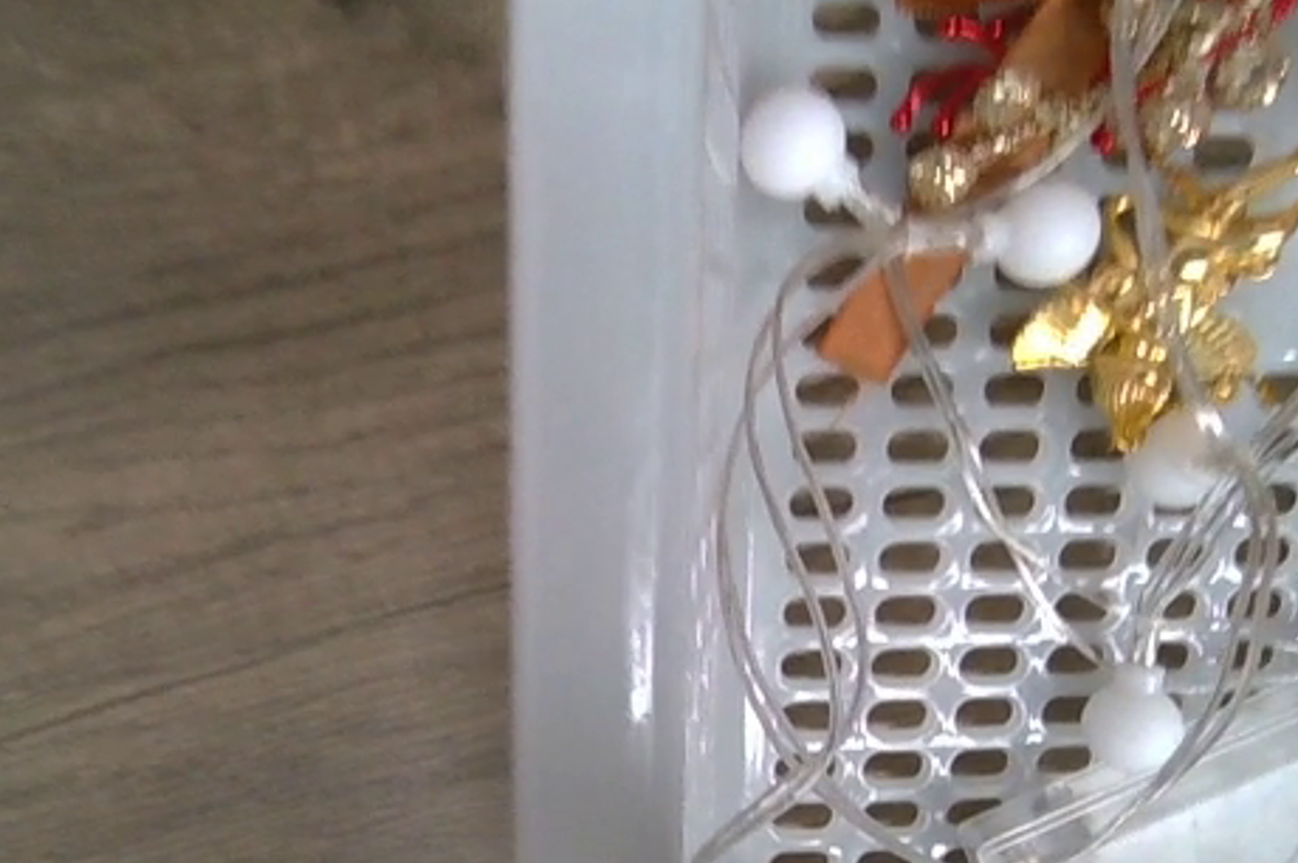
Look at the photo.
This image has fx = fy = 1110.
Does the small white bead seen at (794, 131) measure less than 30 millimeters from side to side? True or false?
true
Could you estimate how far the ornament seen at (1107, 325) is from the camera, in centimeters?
18 centimeters
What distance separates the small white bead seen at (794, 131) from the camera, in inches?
6 inches
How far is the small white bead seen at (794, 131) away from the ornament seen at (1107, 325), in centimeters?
6 centimeters
